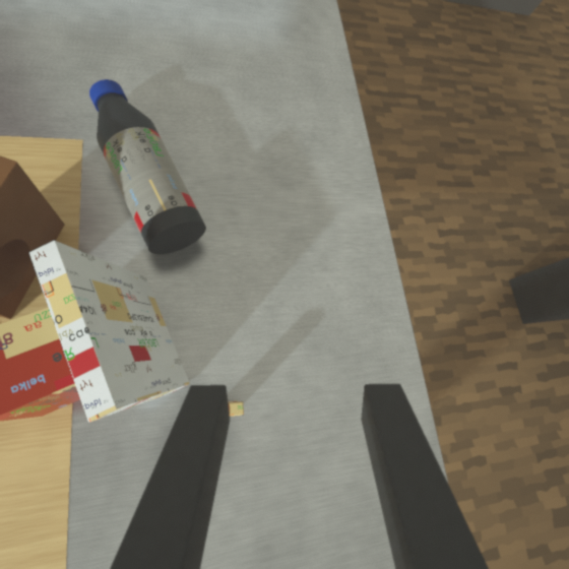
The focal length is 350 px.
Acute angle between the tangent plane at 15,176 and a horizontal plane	89 deg
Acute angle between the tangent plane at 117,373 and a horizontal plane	71 deg
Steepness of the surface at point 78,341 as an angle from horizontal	19 deg
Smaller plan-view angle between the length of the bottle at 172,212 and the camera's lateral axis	61 deg
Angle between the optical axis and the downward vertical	22 deg
